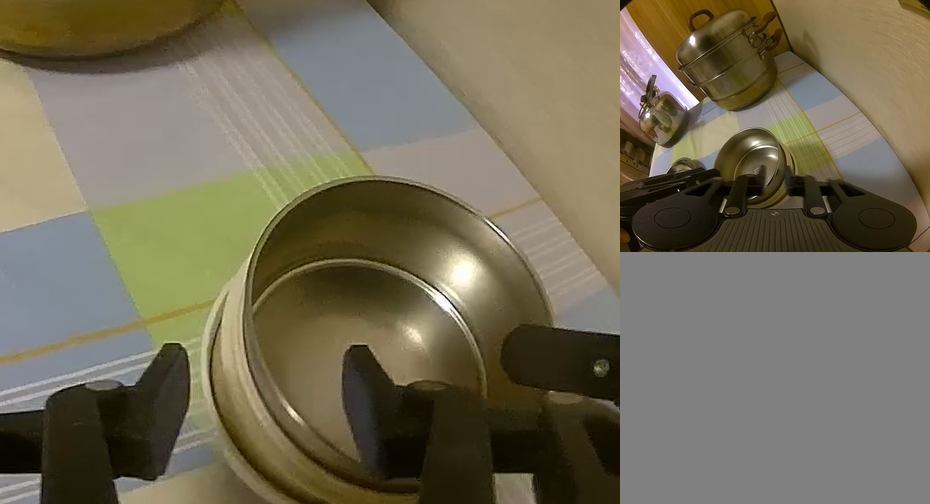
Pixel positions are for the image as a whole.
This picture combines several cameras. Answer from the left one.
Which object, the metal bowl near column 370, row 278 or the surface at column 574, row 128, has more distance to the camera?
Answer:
The surface at column 574, row 128 is the farther one.
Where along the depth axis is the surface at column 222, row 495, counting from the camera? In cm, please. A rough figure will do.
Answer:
Roughly 27cm.
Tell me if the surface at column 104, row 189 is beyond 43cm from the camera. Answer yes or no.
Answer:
no
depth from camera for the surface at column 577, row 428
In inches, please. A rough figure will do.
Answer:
About 3in.
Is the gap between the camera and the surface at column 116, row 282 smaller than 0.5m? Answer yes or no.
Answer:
yes
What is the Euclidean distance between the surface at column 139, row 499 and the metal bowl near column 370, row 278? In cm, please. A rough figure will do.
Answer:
Roughly 14cm.
